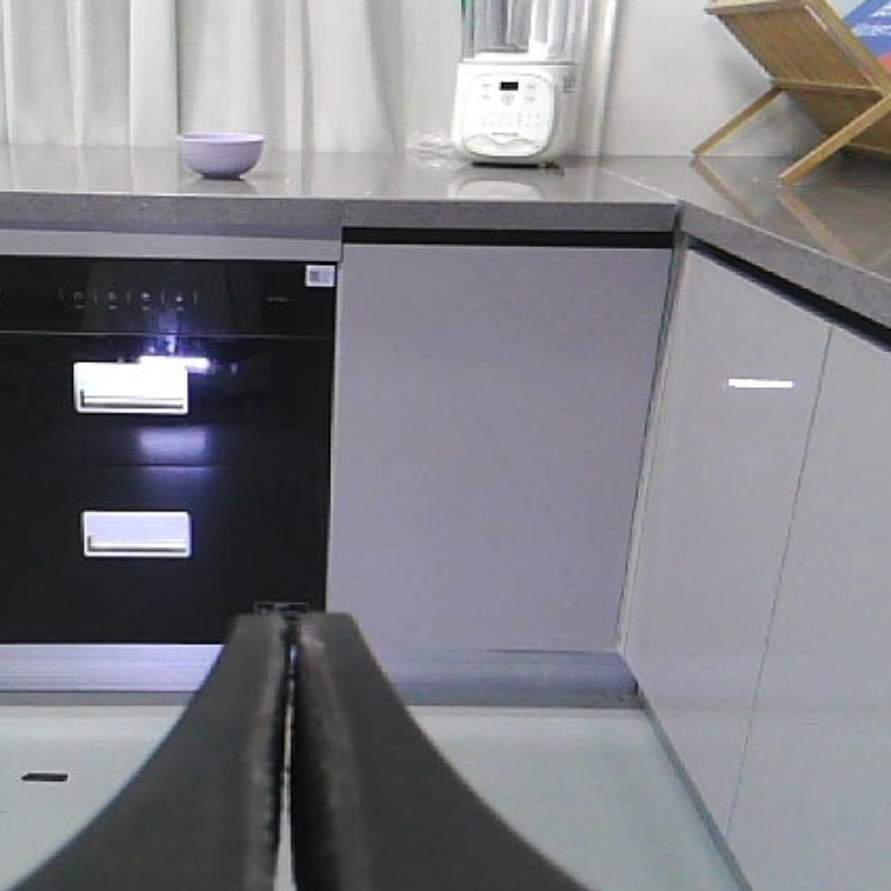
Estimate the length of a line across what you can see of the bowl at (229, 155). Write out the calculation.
Real size ≈ 11.0 cm
Opposite edges: (182, 155), (258, 155)
Size in pixels = 258 - 182 = 76 px
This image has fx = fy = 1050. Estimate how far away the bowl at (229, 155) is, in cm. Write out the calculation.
Depth = focal length · real size / size in pixels = 1050 · 11.0 / 76 = 152.0 cm
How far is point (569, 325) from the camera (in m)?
1.469
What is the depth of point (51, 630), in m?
1.659
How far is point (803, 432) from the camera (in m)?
1.083
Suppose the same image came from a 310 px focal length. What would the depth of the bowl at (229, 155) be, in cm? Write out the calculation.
Depth = focal length · real size / size in pixels = 310 · 11.0 / 76 = 44.9 cm
